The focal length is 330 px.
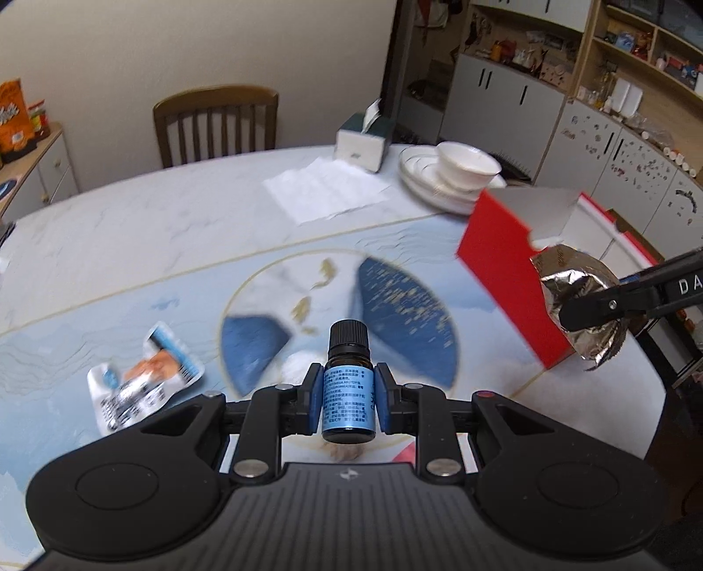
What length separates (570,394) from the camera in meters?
0.309

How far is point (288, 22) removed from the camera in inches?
34.77

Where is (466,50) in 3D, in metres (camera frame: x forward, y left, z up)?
(2.009, -0.960, 1.968)

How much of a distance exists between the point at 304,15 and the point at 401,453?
1337 mm

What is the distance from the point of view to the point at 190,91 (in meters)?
0.889

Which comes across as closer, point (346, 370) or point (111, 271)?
point (346, 370)

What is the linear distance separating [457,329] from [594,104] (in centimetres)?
214.6

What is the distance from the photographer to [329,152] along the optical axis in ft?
2.071

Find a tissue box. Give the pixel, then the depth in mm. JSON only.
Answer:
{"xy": [363, 141], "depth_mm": 550}

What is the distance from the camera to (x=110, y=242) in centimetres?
38.4

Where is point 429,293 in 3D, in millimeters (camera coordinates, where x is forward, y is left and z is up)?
(392, -99, -1)

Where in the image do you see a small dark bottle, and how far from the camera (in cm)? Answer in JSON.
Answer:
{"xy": [348, 386], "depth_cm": 13.8}

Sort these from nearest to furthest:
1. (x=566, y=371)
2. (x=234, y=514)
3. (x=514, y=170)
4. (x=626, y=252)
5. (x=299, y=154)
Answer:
(x=234, y=514) → (x=566, y=371) → (x=626, y=252) → (x=299, y=154) → (x=514, y=170)

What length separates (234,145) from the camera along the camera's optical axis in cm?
112.7

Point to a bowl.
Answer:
[465, 164]

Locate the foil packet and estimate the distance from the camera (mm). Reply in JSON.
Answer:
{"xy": [563, 264], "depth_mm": 177}

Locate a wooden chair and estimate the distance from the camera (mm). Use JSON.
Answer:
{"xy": [217, 99], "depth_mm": 951}

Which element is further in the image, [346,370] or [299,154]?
[299,154]

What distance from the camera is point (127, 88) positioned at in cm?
77.2

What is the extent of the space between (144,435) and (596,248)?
650 mm

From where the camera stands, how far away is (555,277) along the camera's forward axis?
170mm

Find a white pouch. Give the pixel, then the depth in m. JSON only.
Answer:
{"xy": [140, 390], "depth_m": 0.245}

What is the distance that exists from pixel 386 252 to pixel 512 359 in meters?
0.211
